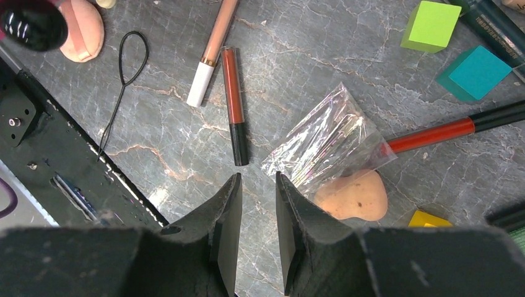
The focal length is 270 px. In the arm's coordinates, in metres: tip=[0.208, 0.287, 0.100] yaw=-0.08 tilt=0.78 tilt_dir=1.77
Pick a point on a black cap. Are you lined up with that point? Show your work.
Black cap: pixel (238, 128)
Spot straight below the gripper: (285, 154)
Offset right in the image ≈ -0.041 m
Offset up in the image ≈ 0.023 m
Image right, in the arm's axes = (cos(yaw), sin(yaw)) = (cos(-0.08), sin(-0.08)) = (0.997, -0.080)
Image up, in the arm's axes = (-sin(yaw), cos(yaw)) = (0.080, 0.997)
Move = offset right × image right + offset up × image up = -0.041 × (0.997, -0.080) + 0.023 × (0.080, 0.997) = (-0.039, 0.026) m
Goal = tip + move = (0.208, 0.287) + (-0.039, 0.026) = (0.169, 0.313) m
Length of the move = √((-0.039)² + 0.026²) = 0.047 m
Lined up (within 0.02 m)? 0.047 ≥ 0.02, so no
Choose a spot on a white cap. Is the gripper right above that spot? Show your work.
White cap: pixel (205, 69)
Spot straight below the gripper: (285, 154)
Offset right in the image ≈ -0.070 m
Offset up in the image ≈ 0.074 m
Image right, in the arm's axes = (cos(yaw), sin(yaw)) = (cos(-0.08), sin(-0.08)) = (0.997, -0.080)
Image up, in the arm's axes = (-sin(yaw), cos(yaw)) = (0.080, 0.997)
Move = offset right × image right + offset up × image up = -0.070 × (0.997, -0.080) + 0.074 × (0.080, 0.997) = (-0.064, 0.079) m
Goal = tip + move = (0.208, 0.287) + (-0.064, 0.079) = (0.144, 0.366) m
Length of the move = √((-0.064)² + 0.079²) = 0.102 m
Lined up (within 0.02 m)? 0.102 ≥ 0.02, so no
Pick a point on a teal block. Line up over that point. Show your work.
Teal block: pixel (476, 71)
Spot straight below the gripper: (285, 154)
Offset right in the image ≈ 0.126 m
Offset up in the image ≈ 0.063 m
Image right, in the arm's axes = (cos(yaw), sin(yaw)) = (cos(-0.08), sin(-0.08)) = (0.997, -0.080)
Image up, in the arm's axes = (-sin(yaw), cos(yaw)) = (0.080, 0.997)
Move = offset right × image right + offset up × image up = 0.126 × (0.997, -0.080) + 0.063 × (0.080, 0.997) = (0.131, 0.053) m
Goal = tip + move = (0.208, 0.287) + (0.131, 0.053) = (0.339, 0.340) m
Length of the move = √(0.131² + 0.053²) = 0.141 m
Already lined up (within 0.02 m)? 0.141 ≥ 0.02, so no
